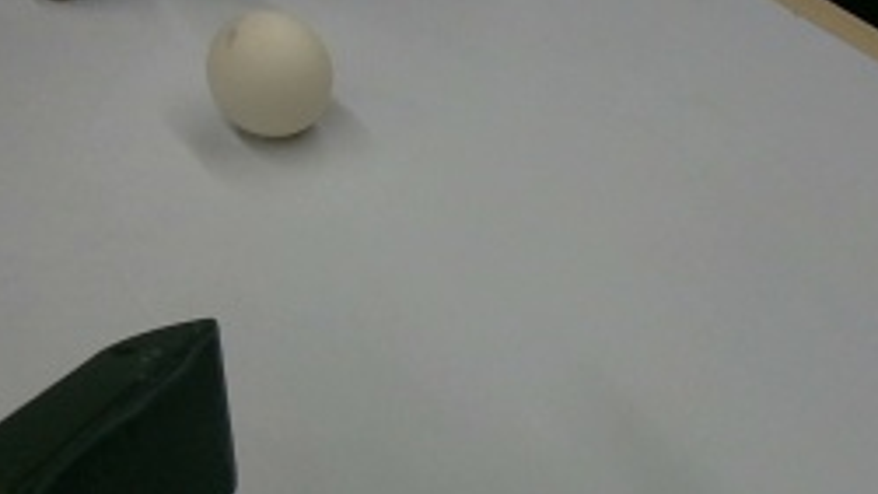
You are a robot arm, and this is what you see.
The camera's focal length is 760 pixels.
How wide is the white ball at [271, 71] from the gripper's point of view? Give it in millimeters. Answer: About 37 millimeters, judging by the image.
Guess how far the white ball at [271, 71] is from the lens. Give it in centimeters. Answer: 23.3 centimeters.
